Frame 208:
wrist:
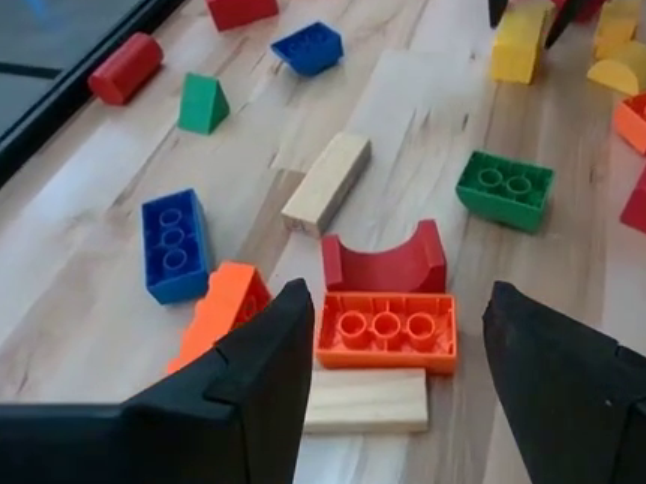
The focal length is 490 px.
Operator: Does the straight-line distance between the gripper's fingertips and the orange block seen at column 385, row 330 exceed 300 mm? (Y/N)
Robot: N
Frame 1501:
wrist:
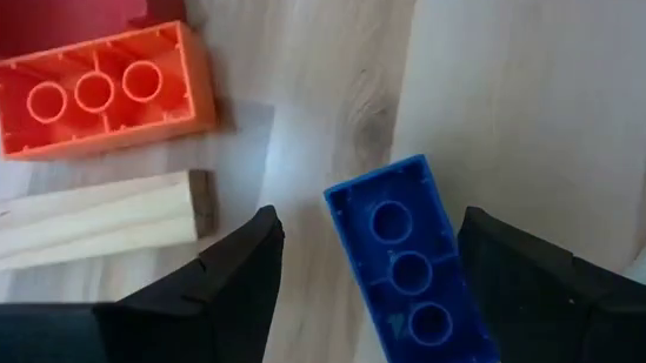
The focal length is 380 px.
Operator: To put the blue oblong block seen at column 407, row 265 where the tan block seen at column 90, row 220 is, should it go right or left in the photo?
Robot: left
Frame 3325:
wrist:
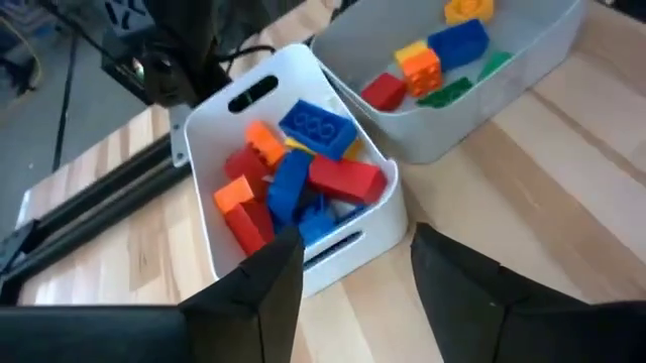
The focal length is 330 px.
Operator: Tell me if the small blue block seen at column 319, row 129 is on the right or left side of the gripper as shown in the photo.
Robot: left
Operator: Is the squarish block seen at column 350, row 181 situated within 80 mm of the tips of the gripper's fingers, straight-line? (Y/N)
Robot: N
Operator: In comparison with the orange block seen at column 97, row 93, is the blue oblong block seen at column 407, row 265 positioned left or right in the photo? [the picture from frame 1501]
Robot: right
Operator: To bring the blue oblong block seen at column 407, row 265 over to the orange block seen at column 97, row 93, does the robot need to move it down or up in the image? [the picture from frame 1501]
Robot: up
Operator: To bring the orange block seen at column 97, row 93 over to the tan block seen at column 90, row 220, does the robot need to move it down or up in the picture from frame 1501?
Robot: down
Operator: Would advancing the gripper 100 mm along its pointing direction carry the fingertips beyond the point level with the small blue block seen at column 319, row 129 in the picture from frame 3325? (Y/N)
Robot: N
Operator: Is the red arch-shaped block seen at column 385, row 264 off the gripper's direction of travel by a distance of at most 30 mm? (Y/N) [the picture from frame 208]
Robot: N
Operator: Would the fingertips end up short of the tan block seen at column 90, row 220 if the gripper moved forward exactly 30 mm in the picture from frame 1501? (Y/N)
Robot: N
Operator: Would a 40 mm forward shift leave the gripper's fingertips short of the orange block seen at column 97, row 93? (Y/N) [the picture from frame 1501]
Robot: N
